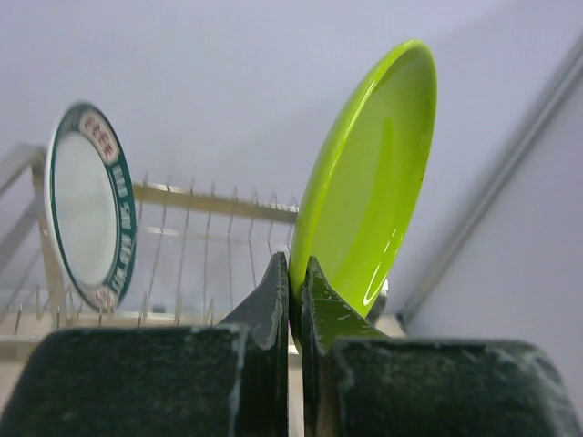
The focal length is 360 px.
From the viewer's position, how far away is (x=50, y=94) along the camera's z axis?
1.633 ft

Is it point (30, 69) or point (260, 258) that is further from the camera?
point (260, 258)

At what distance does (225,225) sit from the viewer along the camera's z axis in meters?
0.70

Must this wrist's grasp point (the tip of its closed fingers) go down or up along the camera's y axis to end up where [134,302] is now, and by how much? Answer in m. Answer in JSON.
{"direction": "down", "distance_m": 0.158}

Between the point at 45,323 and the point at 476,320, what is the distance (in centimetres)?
87.7

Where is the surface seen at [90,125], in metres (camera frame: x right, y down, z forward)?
(-0.203, -0.093, 0.349)

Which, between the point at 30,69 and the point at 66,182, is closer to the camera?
the point at 66,182

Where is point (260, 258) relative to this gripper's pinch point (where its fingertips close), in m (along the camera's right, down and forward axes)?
(-0.077, 0.065, 0.618)

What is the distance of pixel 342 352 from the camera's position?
0.03 metres

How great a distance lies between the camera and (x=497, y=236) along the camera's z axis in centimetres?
76.2

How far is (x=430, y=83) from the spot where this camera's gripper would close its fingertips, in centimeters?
11.9

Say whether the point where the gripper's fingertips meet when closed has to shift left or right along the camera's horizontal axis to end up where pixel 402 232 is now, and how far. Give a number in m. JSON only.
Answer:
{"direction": "right", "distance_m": 0.069}

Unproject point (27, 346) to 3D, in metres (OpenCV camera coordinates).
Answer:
(-0.207, 0.098, 0.271)

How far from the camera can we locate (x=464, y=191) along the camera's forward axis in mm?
784

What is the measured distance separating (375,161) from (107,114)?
480 millimetres

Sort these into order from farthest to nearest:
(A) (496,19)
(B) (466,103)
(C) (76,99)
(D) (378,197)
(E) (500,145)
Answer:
(E) (500,145), (B) (466,103), (A) (496,19), (C) (76,99), (D) (378,197)

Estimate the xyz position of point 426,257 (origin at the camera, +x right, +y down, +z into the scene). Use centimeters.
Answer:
(32.5, 9.5, 88.5)

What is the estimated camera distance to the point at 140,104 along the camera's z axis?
533 millimetres

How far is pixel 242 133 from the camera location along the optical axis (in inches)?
23.45

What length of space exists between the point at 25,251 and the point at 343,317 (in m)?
0.75

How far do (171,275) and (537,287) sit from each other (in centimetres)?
72.3

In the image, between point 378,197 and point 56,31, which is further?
point 56,31

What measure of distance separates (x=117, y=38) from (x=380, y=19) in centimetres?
38.1

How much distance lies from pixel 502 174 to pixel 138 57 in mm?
716

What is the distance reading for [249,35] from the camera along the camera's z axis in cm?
51.2

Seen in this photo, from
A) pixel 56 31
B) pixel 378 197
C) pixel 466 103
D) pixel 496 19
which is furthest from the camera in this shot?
pixel 466 103

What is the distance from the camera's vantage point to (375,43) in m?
0.56
